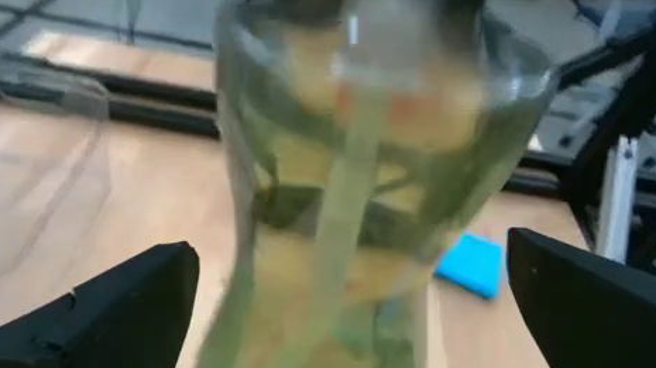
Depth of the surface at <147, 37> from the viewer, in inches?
94.6
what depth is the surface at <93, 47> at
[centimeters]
63.9
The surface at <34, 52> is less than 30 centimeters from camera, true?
nope
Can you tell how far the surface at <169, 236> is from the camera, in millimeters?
433
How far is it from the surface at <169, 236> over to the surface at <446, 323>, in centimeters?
26.9
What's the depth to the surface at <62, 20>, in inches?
94.5
